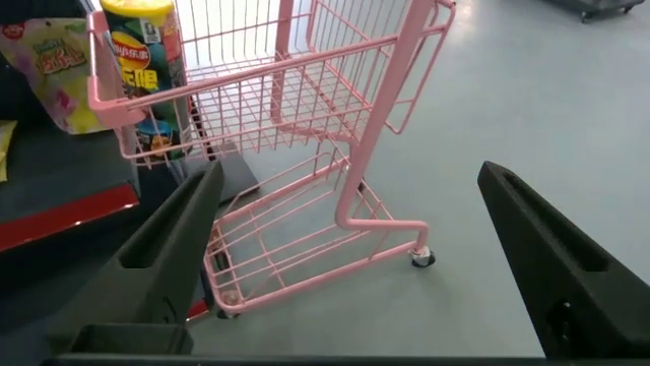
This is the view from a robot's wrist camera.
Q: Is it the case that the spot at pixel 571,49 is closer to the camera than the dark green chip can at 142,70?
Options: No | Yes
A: No
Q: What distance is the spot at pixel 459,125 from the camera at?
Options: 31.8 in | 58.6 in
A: 58.6 in
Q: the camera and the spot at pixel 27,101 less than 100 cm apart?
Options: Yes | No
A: Yes
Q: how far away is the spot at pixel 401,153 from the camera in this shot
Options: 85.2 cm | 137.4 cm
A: 137.4 cm
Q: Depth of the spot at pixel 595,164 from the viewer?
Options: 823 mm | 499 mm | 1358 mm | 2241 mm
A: 1358 mm
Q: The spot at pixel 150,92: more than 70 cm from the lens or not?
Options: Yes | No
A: No
